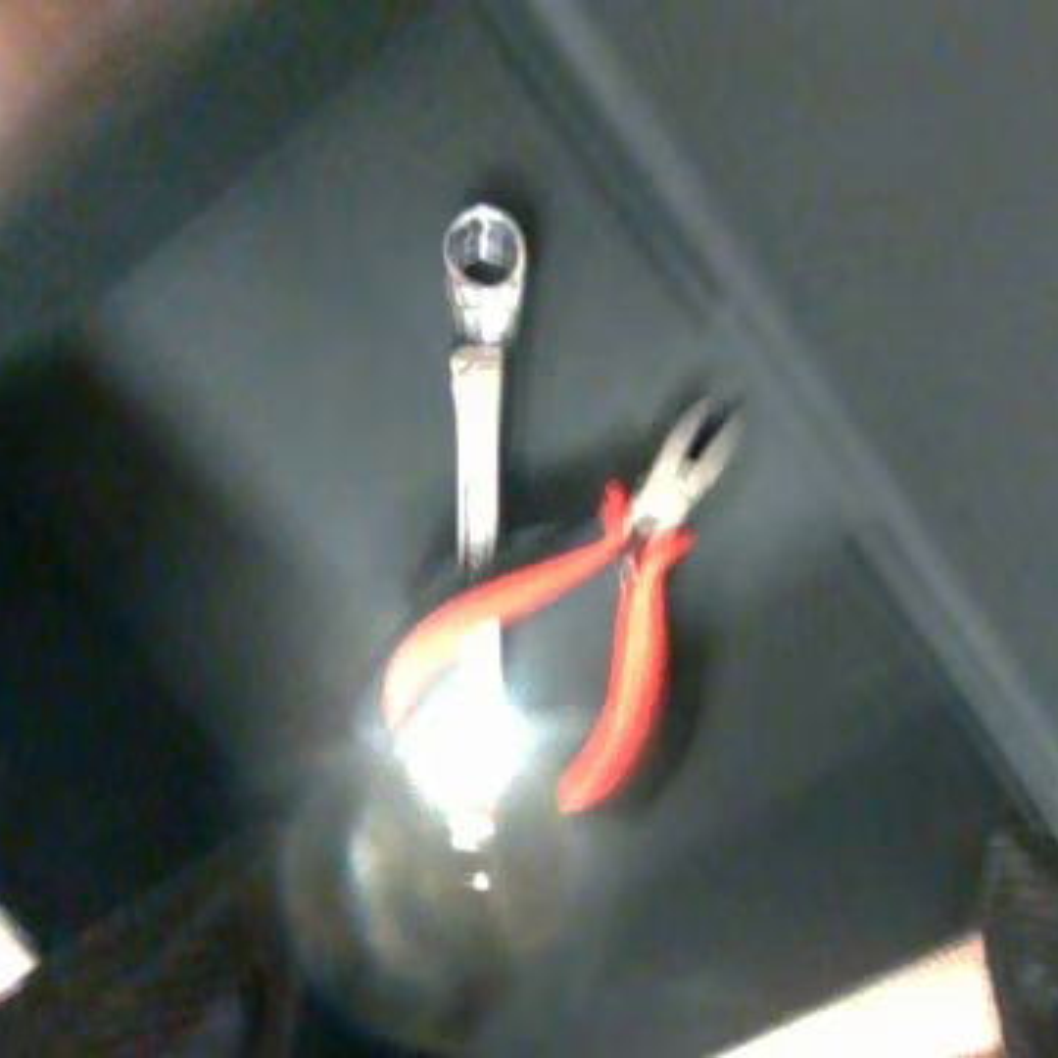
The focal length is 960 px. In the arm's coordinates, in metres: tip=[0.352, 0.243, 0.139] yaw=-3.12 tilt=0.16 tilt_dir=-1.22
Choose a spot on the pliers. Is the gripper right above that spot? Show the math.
Pliers: at (642, 539)
Going straight down, the gripper lands at: (676, 516)
Error right in the picture ≈ -0.008 m
Error up in the picture ≈ -0.006 m
Picture right, in the arm's axes = (cos(yaw), sin(yaw)) = (cos(-3.12), sin(-3.12)) = (-1.000, -0.022)
Picture up, in the arm's axes = (-sin(yaw), cos(yaw)) = (0.022, -1.000)
Move = error right * picture right + error up * picture up = -0.008 * (-1.000, -0.022) + (-0.006) * (0.022, -1.000) = (0.008, 0.006) m
New position = tip + move = (0.352, 0.243) + (0.008, 0.006) = (0.360, 0.249) m
Length of the move = sqrt(0.008^2 + 0.006^2) = 0.010 m
Lined up (within 0.02 m)? 0.010 < 0.02, so yes
